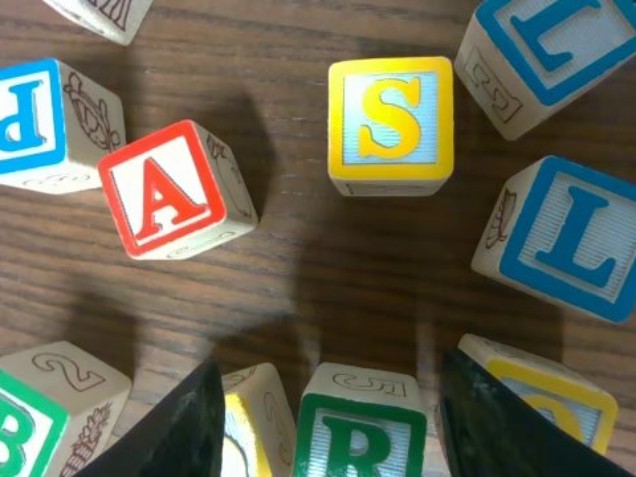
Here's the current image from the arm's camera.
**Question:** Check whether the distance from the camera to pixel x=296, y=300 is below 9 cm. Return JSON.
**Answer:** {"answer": false}

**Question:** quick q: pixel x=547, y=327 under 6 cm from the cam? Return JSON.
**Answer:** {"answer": false}

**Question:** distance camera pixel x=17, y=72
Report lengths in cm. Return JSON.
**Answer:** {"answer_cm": 11.8}

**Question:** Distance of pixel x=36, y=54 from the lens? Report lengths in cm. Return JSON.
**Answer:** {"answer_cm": 15.2}

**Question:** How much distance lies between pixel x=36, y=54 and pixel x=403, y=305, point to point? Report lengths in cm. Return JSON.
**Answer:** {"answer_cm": 15.5}

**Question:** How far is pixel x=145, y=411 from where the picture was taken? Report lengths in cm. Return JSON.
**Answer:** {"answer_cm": 14.0}

